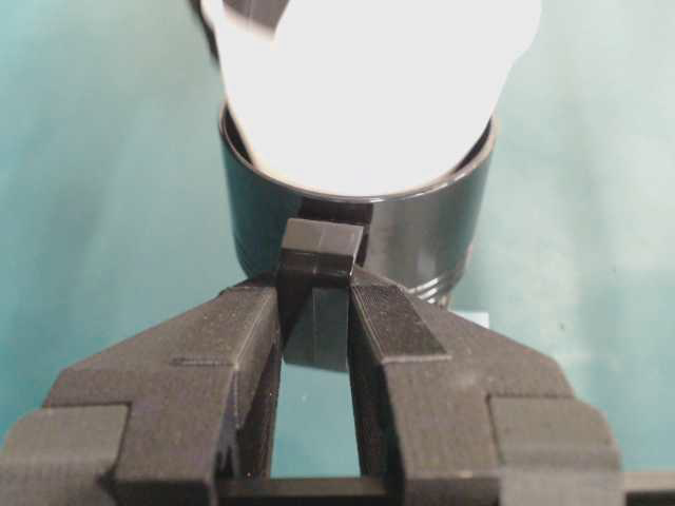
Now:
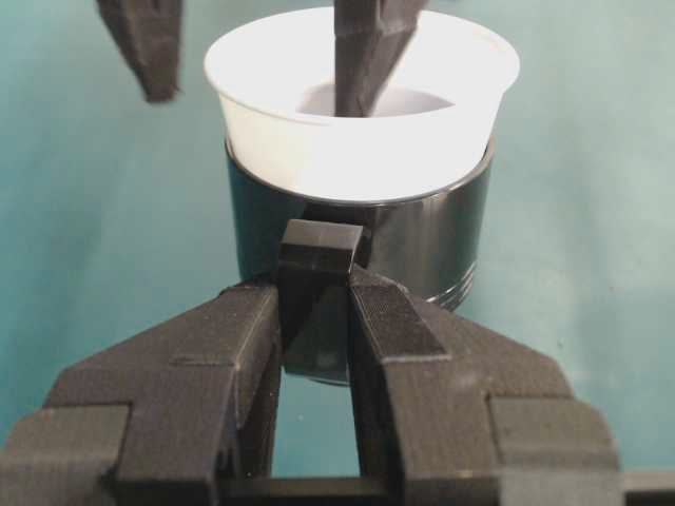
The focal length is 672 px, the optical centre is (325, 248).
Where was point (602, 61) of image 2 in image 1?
[606, 39]
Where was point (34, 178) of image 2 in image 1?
[31, 162]
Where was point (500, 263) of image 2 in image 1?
[502, 245]
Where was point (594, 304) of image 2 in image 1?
[596, 286]
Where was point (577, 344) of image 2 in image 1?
[579, 326]
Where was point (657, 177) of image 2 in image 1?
[661, 157]
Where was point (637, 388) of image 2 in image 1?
[639, 370]
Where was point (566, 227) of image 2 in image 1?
[569, 208]
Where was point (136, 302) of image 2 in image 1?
[136, 286]
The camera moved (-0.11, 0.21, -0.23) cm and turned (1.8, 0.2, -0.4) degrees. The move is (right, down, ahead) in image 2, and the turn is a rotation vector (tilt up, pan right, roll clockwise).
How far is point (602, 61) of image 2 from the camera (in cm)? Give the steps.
Match in image 1: (606, 39)
Lens distortion: small
With the camera's turn undone = (606, 39) rotated by (-1.8, -0.2, 0.4) degrees = (602, 64)
Shift in y = 64 - 61 = 3 px, too small to triangulate
Depth by eye ≈ 42.7 cm
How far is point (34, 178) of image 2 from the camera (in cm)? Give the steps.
Match in image 1: (31, 162)
Lens distortion: small
With the camera's turn undone = (31, 162) rotated by (-1.8, -0.2, 0.4) degrees = (30, 181)
Shift in x = 30 - 34 = -4 px, too small to triangulate
Depth by eye ≈ 36.9 cm
